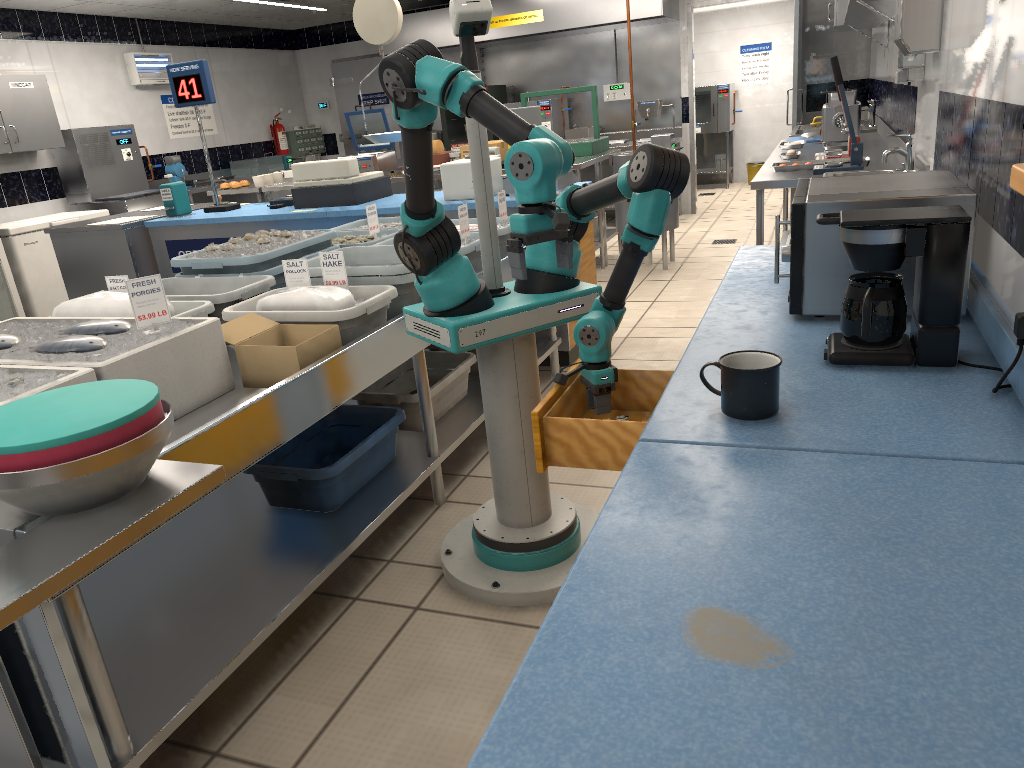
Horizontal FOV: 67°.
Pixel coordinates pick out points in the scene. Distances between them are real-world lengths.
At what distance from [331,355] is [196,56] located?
7.40 m

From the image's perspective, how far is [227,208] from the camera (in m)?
4.74

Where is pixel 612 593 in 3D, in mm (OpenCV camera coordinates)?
(123, 257, 951)

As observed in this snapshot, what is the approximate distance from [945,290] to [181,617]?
1.89 m

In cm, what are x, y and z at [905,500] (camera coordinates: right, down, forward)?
(55.1, 16.3, 108.5)

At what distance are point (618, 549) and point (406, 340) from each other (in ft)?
4.88

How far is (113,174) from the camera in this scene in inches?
267.19

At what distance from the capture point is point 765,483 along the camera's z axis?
1.17 m

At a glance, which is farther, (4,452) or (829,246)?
(829,246)

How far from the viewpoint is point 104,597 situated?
2.07 meters

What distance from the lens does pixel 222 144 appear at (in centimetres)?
843.5

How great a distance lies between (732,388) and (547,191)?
0.48 m

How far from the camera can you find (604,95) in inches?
328.47

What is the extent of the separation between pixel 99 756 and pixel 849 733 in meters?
1.36

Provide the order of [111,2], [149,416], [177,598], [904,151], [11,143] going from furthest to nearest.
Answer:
1. [111,2]
2. [11,143]
3. [904,151]
4. [177,598]
5. [149,416]

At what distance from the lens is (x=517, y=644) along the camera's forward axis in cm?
201.5

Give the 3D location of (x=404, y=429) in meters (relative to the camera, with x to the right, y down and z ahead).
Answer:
(-0.408, 0.173, 2.945)

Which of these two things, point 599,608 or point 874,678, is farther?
point 599,608

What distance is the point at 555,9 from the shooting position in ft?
24.34

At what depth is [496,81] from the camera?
876.4 centimetres

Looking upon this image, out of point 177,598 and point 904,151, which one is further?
point 904,151

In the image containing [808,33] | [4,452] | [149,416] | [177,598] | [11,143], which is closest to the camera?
[4,452]

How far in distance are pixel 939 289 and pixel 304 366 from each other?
147.0 centimetres
